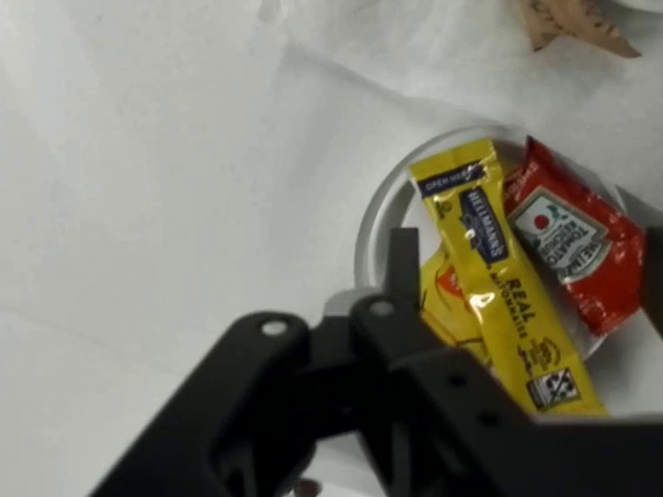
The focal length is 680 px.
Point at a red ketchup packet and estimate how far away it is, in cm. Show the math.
Position in the image: (578, 233)
Opposite edges: (524, 159), (637, 308)
Size in pixels = √((637 − 524)² + (308 − 159)²) = 187 px
True size ≈ 6.1 cm
Distance = focal length × true size / size in pixels = 680 × 6.1 / 187 = 22.2 cm
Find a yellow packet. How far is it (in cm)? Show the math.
Position in the image: (541, 372)
Opposite edges: (470, 304), (538, 276)
Size in pixels = √((538 − 470)² + (304 − 276)²) = 74 px
True size ≈ 2.4 cm
Distance = focal length × true size / size in pixels = 680 × 2.4 / 74 = 22.1 cm
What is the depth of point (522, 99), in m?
0.223
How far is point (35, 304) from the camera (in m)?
0.237
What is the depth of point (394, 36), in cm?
22.2
